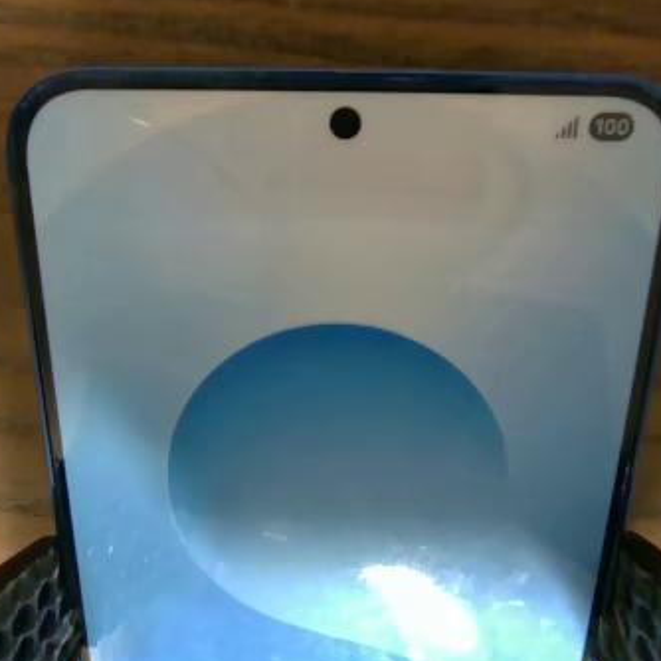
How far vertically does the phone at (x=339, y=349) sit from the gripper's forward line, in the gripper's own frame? up by 3.9 cm
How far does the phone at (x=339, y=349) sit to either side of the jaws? right by 0.3 cm
